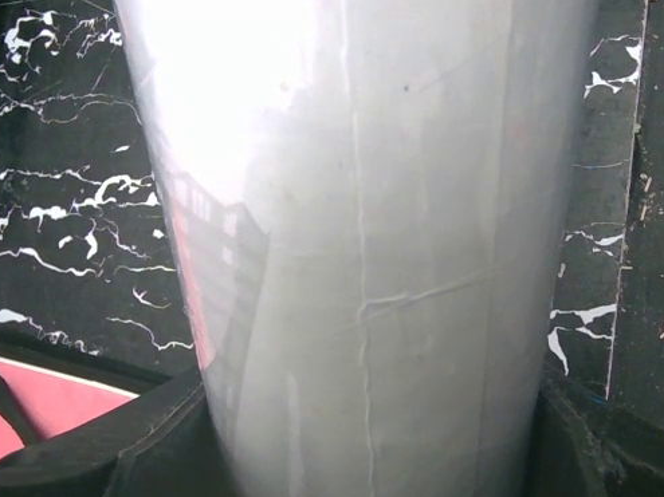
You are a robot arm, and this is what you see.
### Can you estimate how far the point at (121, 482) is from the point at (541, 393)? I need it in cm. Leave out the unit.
7.0

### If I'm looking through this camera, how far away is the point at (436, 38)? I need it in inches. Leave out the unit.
2.3

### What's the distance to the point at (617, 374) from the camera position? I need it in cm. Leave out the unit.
26.5

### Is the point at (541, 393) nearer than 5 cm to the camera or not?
Nope.

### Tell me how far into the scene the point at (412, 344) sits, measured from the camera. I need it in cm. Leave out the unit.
7.3

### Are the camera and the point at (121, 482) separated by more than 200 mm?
Nope.

